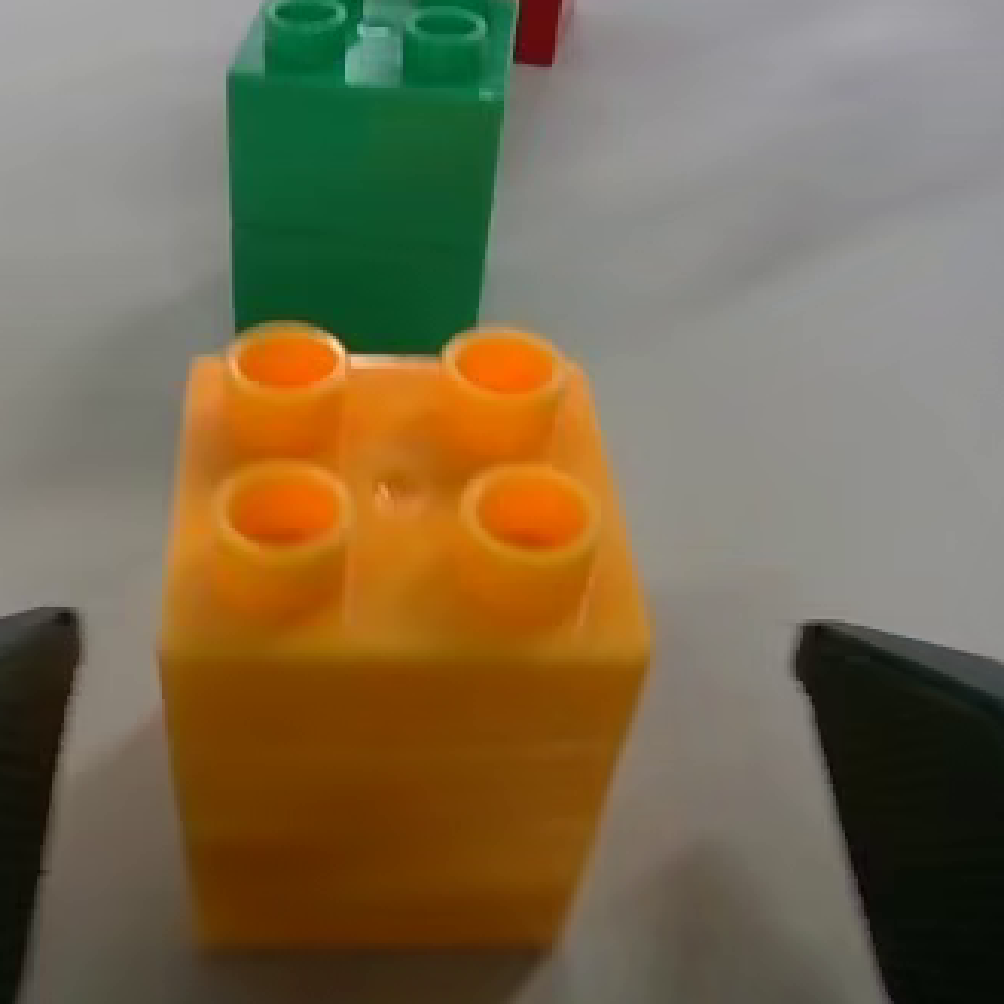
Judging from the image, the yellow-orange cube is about 4.9 cm long.
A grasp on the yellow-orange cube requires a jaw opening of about 3.2 cm.
